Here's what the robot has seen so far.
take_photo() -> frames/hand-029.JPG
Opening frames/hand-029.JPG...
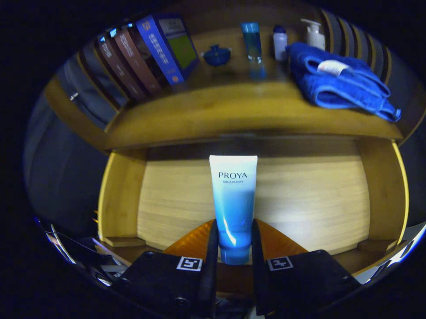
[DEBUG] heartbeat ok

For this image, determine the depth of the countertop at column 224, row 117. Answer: around 19.2 centimetres
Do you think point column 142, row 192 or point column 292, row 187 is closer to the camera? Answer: point column 292, row 187
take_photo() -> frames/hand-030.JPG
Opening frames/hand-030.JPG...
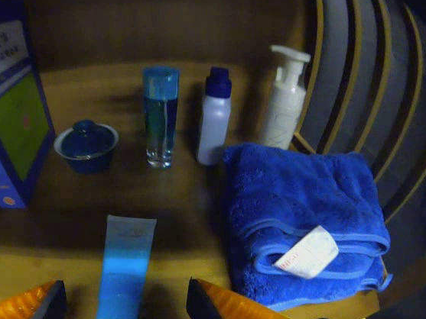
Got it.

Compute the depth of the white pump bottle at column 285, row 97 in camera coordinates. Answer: around 28.6 centimetres
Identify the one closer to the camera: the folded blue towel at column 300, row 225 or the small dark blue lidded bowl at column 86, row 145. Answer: the folded blue towel
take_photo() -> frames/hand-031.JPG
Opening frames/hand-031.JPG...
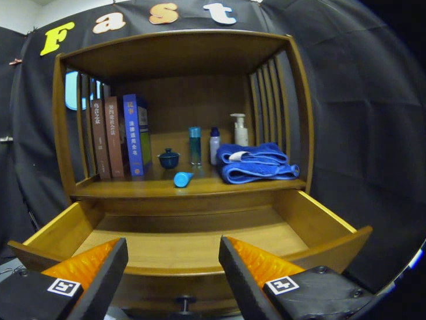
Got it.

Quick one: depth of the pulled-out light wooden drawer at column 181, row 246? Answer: around 35.0 centimetres
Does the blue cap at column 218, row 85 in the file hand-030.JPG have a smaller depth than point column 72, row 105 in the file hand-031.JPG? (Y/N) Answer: Y
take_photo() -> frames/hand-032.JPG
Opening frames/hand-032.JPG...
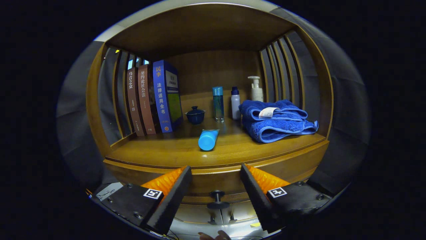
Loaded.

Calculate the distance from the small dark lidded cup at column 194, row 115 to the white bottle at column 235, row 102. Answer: around 15.5 centimetres
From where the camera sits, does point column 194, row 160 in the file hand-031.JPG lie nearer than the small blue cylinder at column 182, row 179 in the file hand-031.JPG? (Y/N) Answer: N
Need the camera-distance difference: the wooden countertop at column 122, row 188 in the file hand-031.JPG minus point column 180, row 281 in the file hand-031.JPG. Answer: around 27.2 centimetres
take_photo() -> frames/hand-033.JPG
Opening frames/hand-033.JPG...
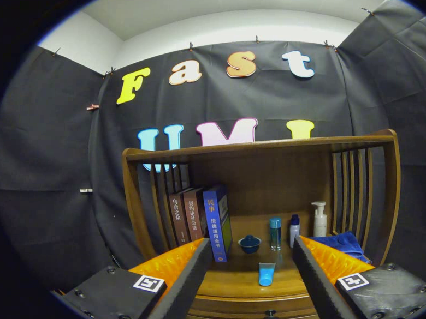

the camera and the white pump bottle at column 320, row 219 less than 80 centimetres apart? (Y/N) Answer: Y
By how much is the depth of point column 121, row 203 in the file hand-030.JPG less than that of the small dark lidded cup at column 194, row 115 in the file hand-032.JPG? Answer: 9.4 centimetres
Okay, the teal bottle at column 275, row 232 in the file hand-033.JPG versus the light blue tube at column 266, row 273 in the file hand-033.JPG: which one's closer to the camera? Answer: the light blue tube
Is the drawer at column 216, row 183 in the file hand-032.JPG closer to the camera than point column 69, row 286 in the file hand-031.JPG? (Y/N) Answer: N
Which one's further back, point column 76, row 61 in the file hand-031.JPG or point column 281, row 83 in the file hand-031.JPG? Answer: point column 281, row 83 in the file hand-031.JPG
